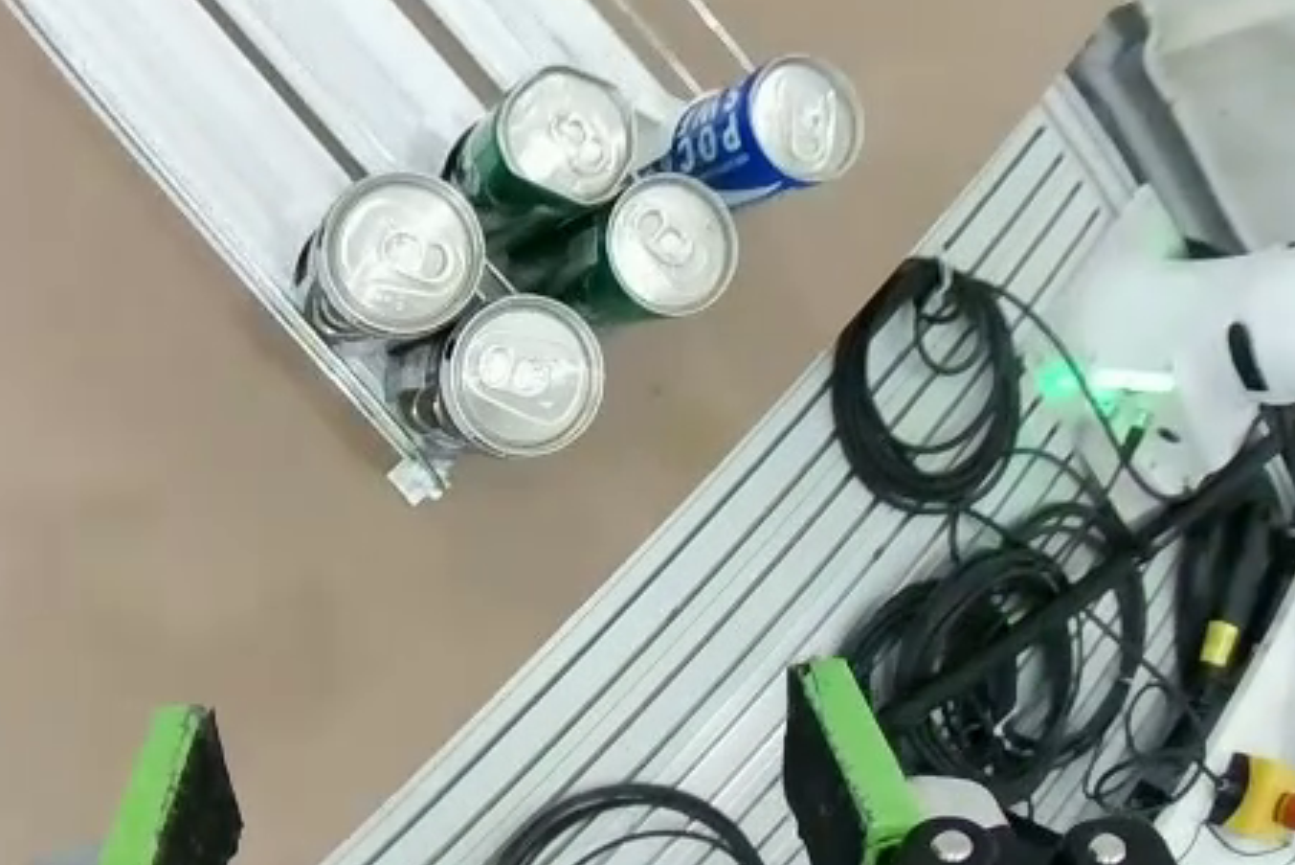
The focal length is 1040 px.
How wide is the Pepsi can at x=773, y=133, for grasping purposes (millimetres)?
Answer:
46 millimeters
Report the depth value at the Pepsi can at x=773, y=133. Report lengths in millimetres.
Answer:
381 millimeters
